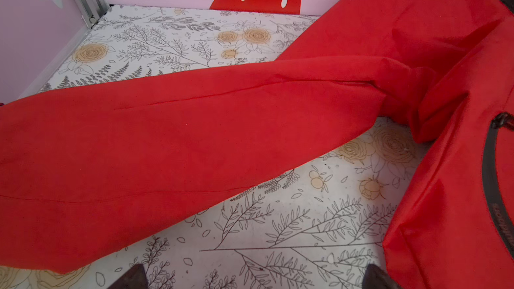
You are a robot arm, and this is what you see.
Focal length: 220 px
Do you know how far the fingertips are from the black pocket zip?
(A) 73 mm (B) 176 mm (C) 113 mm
(B)
